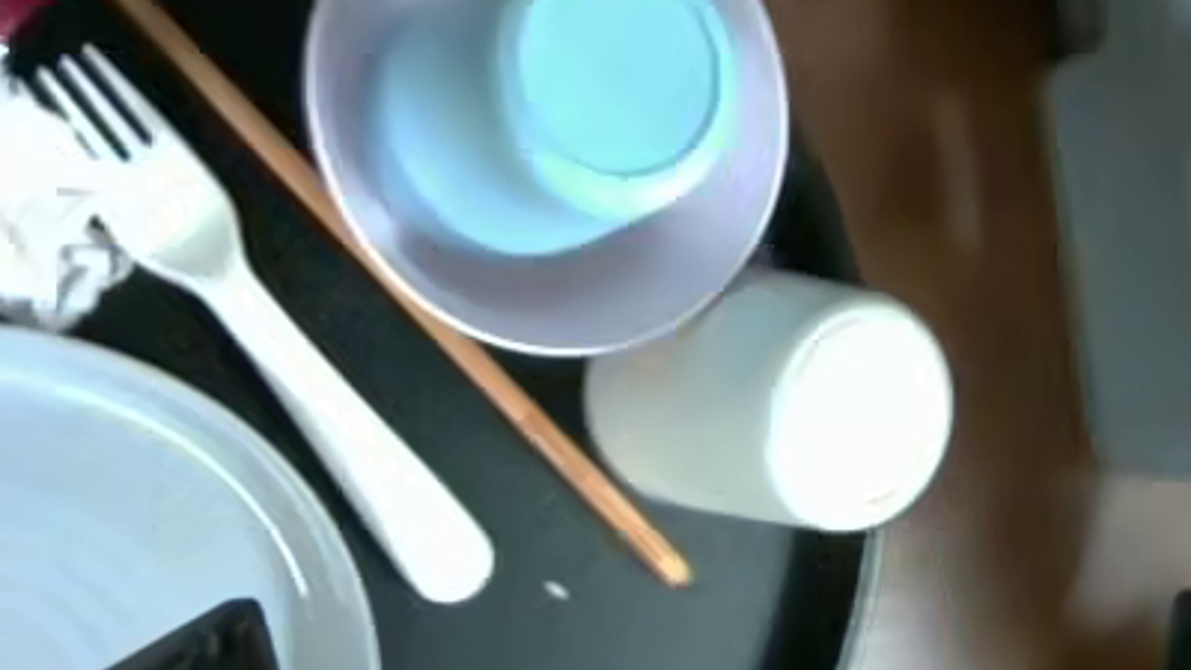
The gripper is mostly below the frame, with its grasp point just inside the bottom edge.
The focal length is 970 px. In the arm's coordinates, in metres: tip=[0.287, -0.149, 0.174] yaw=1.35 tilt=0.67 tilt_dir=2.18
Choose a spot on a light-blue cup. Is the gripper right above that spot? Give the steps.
Light-blue cup: at (611, 64)
Spot straight below the gripper: (401, 443)
Offset right in the image: about 0.025 m
Offset up in the image: about 0.082 m
Image right, in the arm's axes = (cos(yaw), sin(yaw)) = (cos(1.35), sin(1.35)) = (0.219, 0.976)
Image up, in the arm's axes = (-sin(yaw), cos(yaw)) = (-0.976, 0.219)
Move = offset right * image right + offset up * image up = 0.025 * (0.219, 0.976) + 0.082 * (-0.976, 0.219) = (-0.075, 0.042) m
Target = tip + move = (0.287, -0.149) + (-0.075, 0.042) = (0.212, -0.107) m
Length of the move = sqrt((-0.075)^2 + 0.042^2) = 0.086 m
Lined up (within 0.02 m)? 0.086 >= 0.02, so no
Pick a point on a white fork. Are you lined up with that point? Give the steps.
White fork: at (281, 335)
Spot straight below the gripper: (401, 443)
Offset right in the image: about -0.029 m
Offset up in the image: about 0.028 m
Image right, in the arm's axes = (cos(yaw), sin(yaw)) = (cos(1.35), sin(1.35)) = (0.219, 0.976)
Image up, in the arm's axes = (-sin(yaw), cos(yaw)) = (-0.976, 0.219)
Move = offset right * image right + offset up * image up = -0.029 * (0.219, 0.976) + 0.028 * (-0.976, 0.219) = (-0.034, -0.022) m
Target = tip + move = (0.287, -0.149) + (-0.034, -0.022) = (0.253, -0.171) m
Length of the move = sqrt((-0.034)^2 + (-0.022)^2) = 0.040 m
Lined up (within 0.02 m)? 0.040 >= 0.02, so no
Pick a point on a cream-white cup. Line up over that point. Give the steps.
Cream-white cup: at (799, 406)
Spot straight below the gripper: (401, 443)
Offset right in the image: about 0.076 m
Offset up in the image: about 0.013 m
Image right, in the arm's axes = (cos(yaw), sin(yaw)) = (cos(1.35), sin(1.35)) = (0.219, 0.976)
Image up, in the arm's axes = (-sin(yaw), cos(yaw)) = (-0.976, 0.219)
Move = offset right * image right + offset up * image up = 0.076 * (0.219, 0.976) + 0.013 * (-0.976, 0.219) = (0.004, 0.077) m
Target = tip + move = (0.287, -0.149) + (0.004, 0.077) = (0.291, -0.072) m
Length of the move = sqrt(0.004^2 + 0.077^2) = 0.077 m
Lined up before moving (within 0.02 m)? 0.077 >= 0.02, so no
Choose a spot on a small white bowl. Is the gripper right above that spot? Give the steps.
Small white bowl: at (382, 67)
Spot straight below the gripper: (401, 443)
Offset right in the image: about -0.012 m
Offset up in the image: about 0.089 m
Image right, in the arm's axes = (cos(yaw), sin(yaw)) = (cos(1.35), sin(1.35)) = (0.219, 0.976)
Image up, in the arm's axes = (-sin(yaw), cos(yaw)) = (-0.976, 0.219)
Move = offset right * image right + offset up * image up = -0.012 * (0.219, 0.976) + 0.089 * (-0.976, 0.219) = (-0.089, 0.008) m
Target = tip + move = (0.287, -0.149) + (-0.089, 0.008) = (0.198, -0.141) m
Length of the move = sqrt((-0.089)^2 + 0.008^2) = 0.089 m
Lined up (within 0.02 m)? 0.089 >= 0.02, so no
